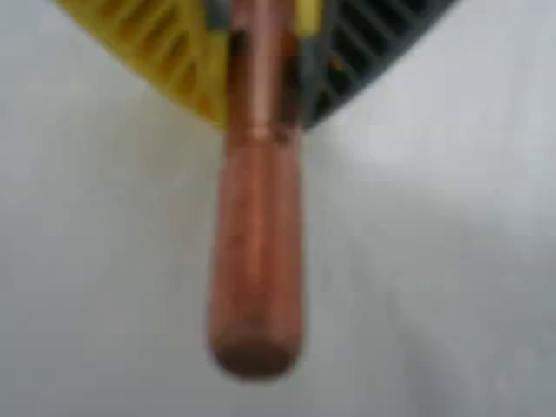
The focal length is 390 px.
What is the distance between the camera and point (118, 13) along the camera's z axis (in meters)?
0.073

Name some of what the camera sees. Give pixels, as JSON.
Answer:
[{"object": "shank", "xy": [256, 234]}]
